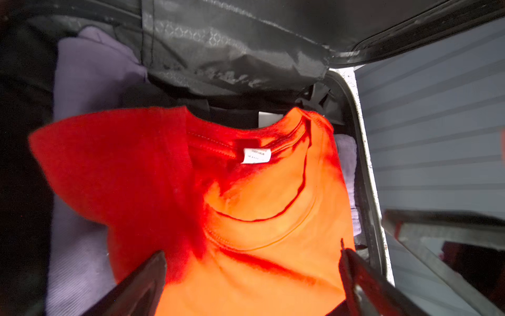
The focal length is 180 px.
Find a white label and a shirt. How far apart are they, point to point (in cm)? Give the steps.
White label: at (255, 155), depth ≈ 16.0 cm
Shirt: at (248, 227), depth ≈ 14.8 cm
Gap across the image ≈ 5.7 cm
Depth gap = 16.0 − 14.8 = 1.2 cm
Straight-line distance = √(gap across the image² + depth gap²) = √(5.7² + 1.2²) = 5.8 cm
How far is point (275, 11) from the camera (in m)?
0.184
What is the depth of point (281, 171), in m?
0.177
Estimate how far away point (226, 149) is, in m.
0.153
